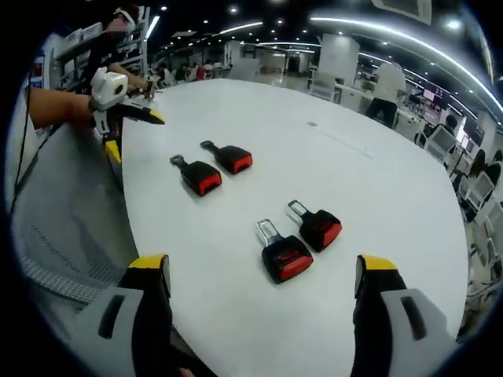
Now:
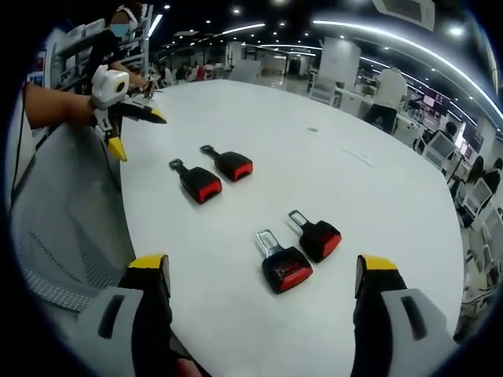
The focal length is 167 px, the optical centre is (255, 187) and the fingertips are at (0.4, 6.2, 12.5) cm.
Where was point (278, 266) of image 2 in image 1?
[278, 255]
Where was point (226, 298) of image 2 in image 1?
[227, 289]
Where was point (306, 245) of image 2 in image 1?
[306, 234]
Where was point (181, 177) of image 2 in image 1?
[181, 172]
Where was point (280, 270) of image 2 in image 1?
[280, 259]
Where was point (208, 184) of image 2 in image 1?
[208, 177]
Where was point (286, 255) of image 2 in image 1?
[286, 244]
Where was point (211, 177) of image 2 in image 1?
[211, 171]
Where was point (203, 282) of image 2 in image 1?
[204, 274]
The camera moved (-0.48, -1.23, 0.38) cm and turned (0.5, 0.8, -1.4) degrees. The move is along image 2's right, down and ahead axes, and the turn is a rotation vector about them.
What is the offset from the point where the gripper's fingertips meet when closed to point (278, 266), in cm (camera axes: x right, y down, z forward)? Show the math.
In image 1: (278, 255)
Lens distortion: too large to triangulate
Estimated depth ≈ 18.8 cm
Right of the camera ≈ 2.8 cm
Down from the camera ≈ 9.7 cm
From the fingertips = (right, down, depth) − fingertips = (2.8, 9.7, 18.8) − (0.4, 6.2, 12.5) = (2.4, 3.5, 6.3) cm
Between the fingers? no
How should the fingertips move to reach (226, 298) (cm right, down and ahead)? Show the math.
In image 1: (227, 289)
Lens distortion: too large to triangulate
Estimated depth ≈ 17.3 cm
Right of the camera ≈ -3.7 cm
Down from the camera ≈ 13.9 cm
From the fingertips = (right, down, depth) − fingertips = (-3.7, 13.9, 17.3) − (0.4, 6.2, 12.5) = (-4.1, 7.7, 4.8) cm
Between the fingers? no
